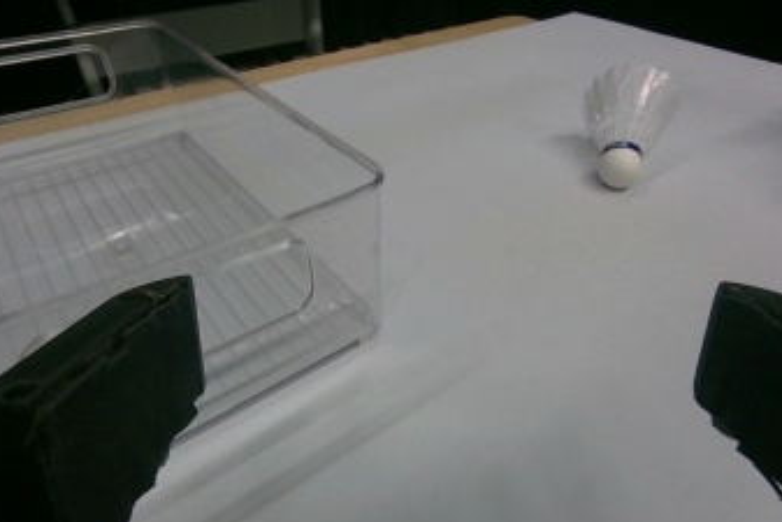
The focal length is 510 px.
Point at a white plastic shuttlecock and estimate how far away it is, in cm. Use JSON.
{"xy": [632, 96], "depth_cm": 32.3}
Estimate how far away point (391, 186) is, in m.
0.313
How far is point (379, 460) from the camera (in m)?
0.178
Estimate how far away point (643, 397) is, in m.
0.201
